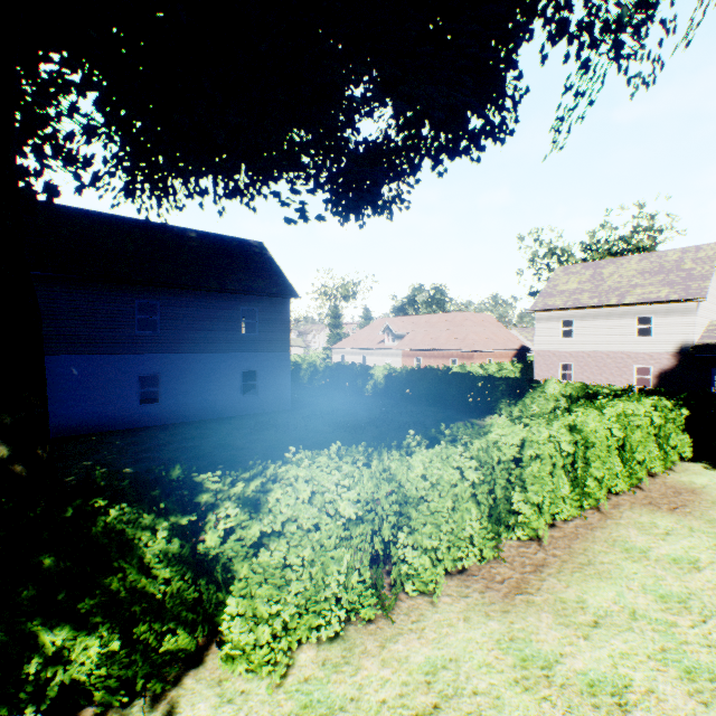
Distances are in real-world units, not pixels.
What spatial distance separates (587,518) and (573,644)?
424 centimetres

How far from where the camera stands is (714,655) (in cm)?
463

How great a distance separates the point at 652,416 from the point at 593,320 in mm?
20108

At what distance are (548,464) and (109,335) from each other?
18.0 metres

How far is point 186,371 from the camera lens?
60.2 ft

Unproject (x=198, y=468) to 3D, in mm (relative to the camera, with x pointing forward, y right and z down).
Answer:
(11539, -5138, 3552)

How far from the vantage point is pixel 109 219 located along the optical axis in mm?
19797

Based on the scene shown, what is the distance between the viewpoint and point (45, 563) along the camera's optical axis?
3641 mm

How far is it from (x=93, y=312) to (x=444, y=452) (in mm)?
16926

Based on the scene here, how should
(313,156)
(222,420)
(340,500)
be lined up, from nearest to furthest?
(340,500)
(313,156)
(222,420)

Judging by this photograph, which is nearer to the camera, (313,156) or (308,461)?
(308,461)

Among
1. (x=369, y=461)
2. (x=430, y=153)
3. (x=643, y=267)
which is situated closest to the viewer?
(x=369, y=461)

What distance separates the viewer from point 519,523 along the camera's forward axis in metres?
7.25

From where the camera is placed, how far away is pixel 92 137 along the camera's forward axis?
10078 millimetres

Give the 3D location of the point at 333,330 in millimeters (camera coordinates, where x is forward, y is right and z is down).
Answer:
(56781, -3815, -4347)

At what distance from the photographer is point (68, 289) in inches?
605

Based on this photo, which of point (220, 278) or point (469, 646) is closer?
point (469, 646)

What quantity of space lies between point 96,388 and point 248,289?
341 inches

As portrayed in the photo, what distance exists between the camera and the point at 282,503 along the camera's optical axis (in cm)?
439

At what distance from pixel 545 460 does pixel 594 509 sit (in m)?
2.82

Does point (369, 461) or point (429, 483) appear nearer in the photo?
point (429, 483)

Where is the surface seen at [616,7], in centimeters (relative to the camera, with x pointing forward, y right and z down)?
(824, 596, -807)

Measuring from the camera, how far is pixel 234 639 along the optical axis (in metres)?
3.99
